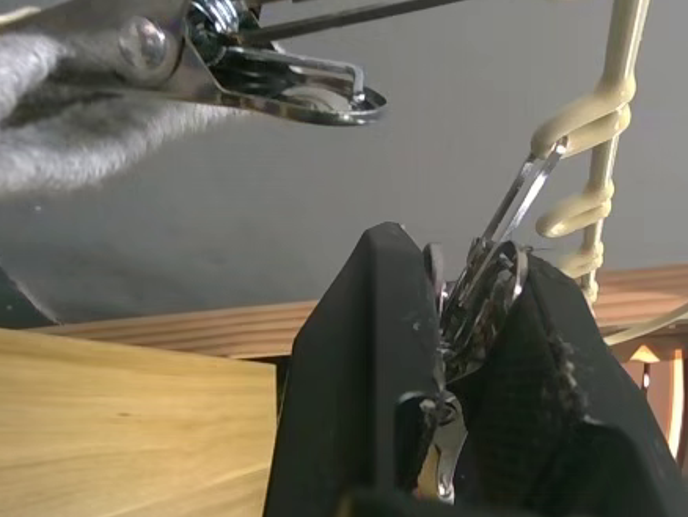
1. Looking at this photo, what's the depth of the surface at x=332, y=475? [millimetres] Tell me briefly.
Close to 62 mm.
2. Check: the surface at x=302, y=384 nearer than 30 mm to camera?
nope
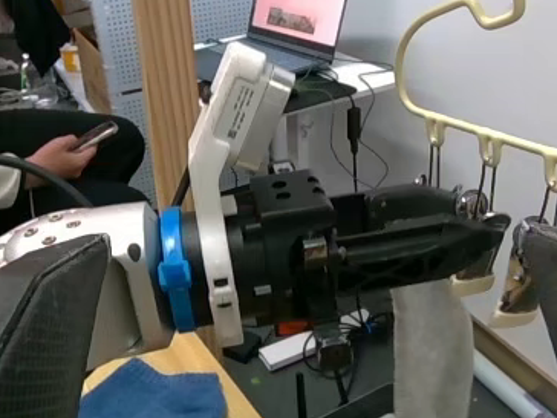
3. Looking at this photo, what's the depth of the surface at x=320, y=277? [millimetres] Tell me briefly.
Close to 235 mm.
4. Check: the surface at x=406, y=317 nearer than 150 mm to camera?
nope
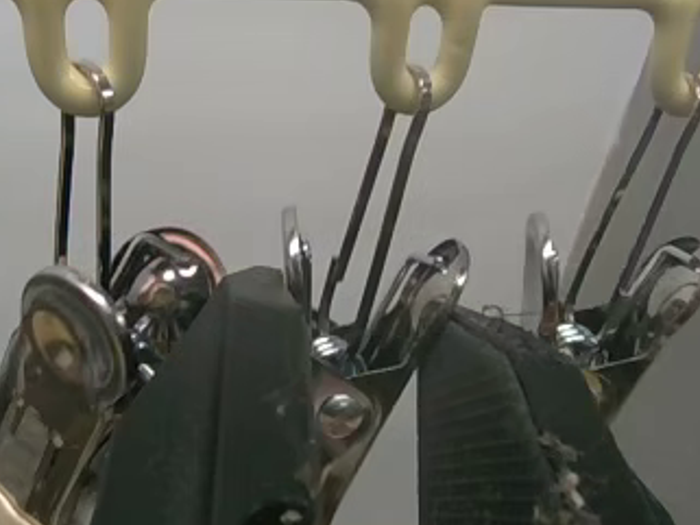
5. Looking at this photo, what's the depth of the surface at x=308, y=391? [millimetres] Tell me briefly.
Close to 77 mm.
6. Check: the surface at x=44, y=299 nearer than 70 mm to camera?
nope
